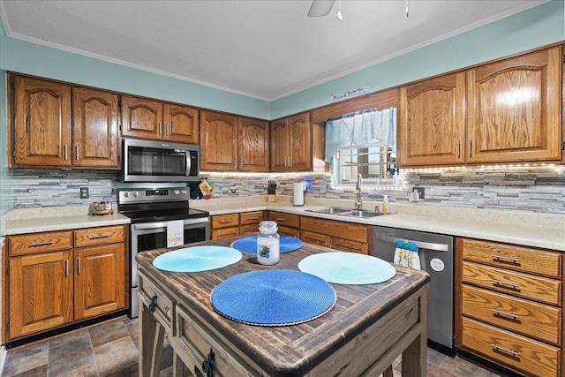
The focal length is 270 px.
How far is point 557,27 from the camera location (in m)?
1.88

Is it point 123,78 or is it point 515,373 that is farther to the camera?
point 123,78

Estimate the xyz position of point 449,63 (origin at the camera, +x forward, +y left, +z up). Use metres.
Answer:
(2.38, -1.47, 1.10)

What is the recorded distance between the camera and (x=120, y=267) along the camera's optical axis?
98.2 inches

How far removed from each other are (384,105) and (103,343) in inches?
130

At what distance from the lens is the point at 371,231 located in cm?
245

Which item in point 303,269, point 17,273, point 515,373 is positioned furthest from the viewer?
point 17,273

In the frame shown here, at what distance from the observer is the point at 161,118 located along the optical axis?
310 centimetres

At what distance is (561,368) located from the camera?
1560 mm

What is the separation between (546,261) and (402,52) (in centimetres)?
212

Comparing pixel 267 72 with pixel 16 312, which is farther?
pixel 267 72

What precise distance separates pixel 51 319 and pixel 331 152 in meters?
3.26

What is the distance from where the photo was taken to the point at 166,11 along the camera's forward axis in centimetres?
207

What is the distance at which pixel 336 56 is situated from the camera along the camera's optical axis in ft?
9.19

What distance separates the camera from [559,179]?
2.01 m

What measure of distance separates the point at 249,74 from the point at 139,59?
3.92 ft

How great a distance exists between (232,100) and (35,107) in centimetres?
213

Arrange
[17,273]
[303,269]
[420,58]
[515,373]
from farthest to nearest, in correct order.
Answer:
1. [420,58]
2. [17,273]
3. [515,373]
4. [303,269]

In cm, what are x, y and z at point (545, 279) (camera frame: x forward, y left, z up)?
(161, -157, -54)

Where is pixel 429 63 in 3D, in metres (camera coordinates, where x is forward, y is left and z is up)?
(2.50, -1.36, 1.16)

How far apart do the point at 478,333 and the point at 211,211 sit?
8.65 feet

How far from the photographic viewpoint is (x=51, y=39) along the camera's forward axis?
246 centimetres

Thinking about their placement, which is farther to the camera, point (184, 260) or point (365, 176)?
point (365, 176)
